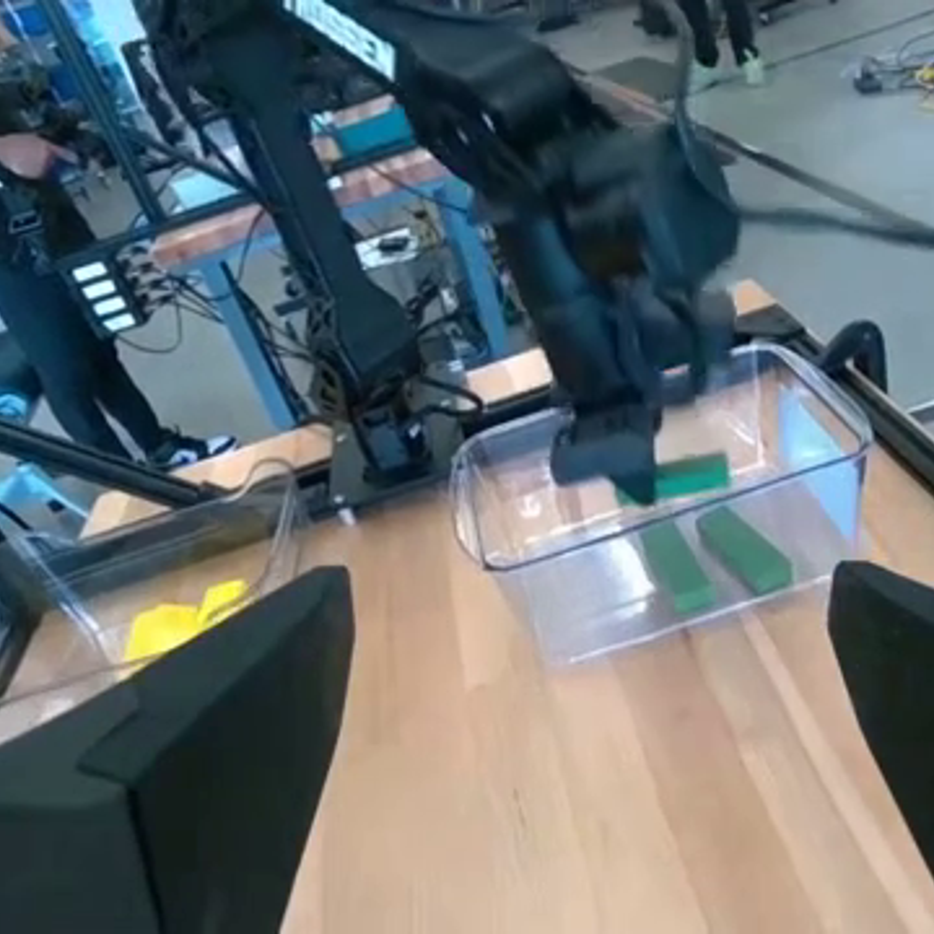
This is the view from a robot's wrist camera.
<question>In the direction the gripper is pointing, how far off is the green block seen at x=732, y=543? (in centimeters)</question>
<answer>35.3</answer>
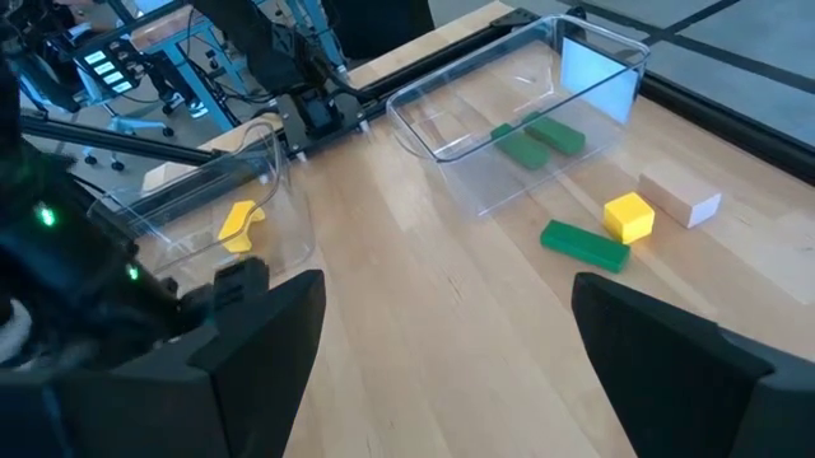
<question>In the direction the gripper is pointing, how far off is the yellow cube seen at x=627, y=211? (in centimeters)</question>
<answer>24.6</answer>
